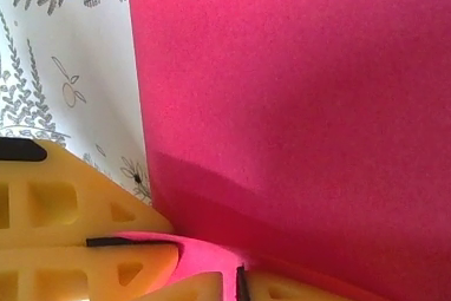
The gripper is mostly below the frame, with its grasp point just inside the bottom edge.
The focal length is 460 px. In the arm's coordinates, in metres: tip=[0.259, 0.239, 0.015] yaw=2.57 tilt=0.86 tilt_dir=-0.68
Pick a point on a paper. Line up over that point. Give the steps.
Paper: at (355, 45)
Where the gripper would land: (250, 281)
Error right in the picture ~ 0.021 m
Error up in the picture ~ 0.053 m
Picture right, in the arm's axes = (cos(yaw), sin(yaw)) = (cos(2.57), sin(2.57)) = (-0.841, 0.541)
Picture up, in the arm's axes = (-sin(yaw), cos(yaw)) = (-0.541, -0.841)
Move = error right * picture right + error up * picture up = 0.021 * (-0.841, 0.541) + 0.053 * (-0.541, -0.841) = (-0.046, -0.033) m
New position = tip + move = (0.259, 0.239) + (-0.046, -0.033) = (0.213, 0.206) m
Length of the move = sqrt((-0.046)**2 + (-0.033)**2) = 0.057 m
Lined up before the move (within 0.02 m)? 0.057 >= 0.02, so no
